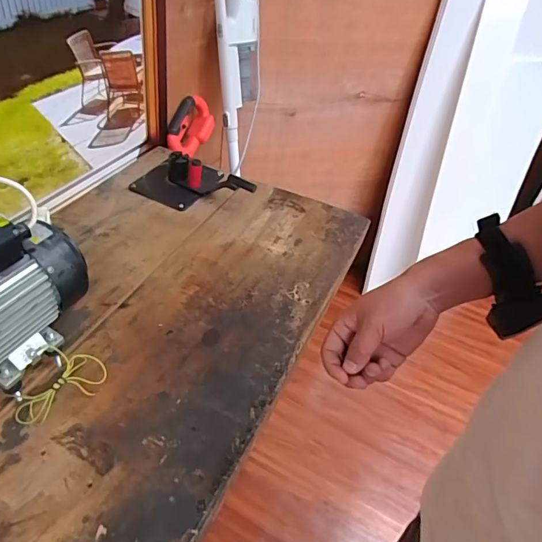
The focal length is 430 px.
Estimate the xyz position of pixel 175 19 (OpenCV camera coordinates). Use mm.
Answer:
(-236, -605, 1019)

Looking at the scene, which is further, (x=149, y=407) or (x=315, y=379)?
(x=315, y=379)

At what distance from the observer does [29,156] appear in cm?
75.7

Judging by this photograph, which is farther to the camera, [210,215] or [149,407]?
[210,215]

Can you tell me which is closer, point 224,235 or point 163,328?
point 163,328

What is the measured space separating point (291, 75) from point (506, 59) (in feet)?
3.29

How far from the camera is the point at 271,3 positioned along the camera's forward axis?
1.17 metres

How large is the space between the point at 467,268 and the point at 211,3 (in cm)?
96.1

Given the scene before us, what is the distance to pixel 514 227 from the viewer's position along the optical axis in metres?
0.46

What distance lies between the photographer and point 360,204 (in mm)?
1816

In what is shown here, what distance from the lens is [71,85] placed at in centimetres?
78.1

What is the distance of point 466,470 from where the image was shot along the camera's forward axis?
17.97 inches

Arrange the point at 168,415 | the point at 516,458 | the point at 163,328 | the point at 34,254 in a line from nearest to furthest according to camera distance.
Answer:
1. the point at 516,458
2. the point at 34,254
3. the point at 168,415
4. the point at 163,328

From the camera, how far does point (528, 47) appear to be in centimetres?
151.4

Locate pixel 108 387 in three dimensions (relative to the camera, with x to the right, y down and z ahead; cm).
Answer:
(-24.0, 17.1, 60.2)

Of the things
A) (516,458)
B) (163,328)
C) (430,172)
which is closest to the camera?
(516,458)

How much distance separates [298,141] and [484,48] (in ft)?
2.93

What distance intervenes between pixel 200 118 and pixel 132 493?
96.9 centimetres

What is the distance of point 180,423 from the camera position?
583mm

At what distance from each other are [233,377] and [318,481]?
84.4 centimetres

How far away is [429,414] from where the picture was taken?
1554 millimetres

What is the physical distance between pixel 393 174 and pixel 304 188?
0.37 meters

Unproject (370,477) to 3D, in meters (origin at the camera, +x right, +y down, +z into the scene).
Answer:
(0.292, 0.629, 1.352)
